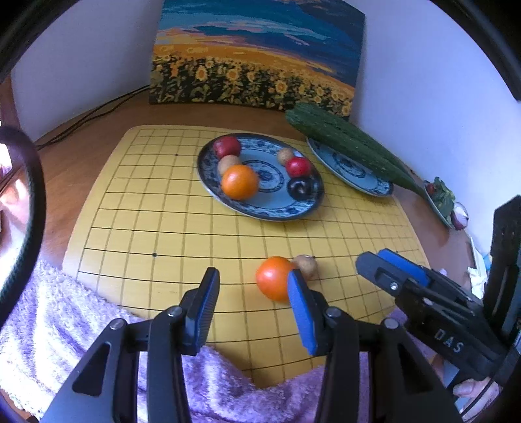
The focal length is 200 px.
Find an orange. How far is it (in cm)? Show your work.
Pixel: (239, 184)
Endpoints: (222, 177), (258, 187)
Apparent size = sqrt((258 - 222)**2 + (187 - 177)**2) = 37 px
Physical size ~ 3.3 cm
Distance = focal length * physical size / apparent size = 200 * 3.3 / 37 = 17.8 cm
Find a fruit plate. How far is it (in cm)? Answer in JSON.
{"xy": [272, 203], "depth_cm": 20.4}
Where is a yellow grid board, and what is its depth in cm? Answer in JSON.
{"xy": [149, 231], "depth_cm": 15.7}
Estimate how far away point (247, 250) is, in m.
0.169
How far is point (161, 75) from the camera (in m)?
0.280
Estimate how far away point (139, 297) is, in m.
0.123
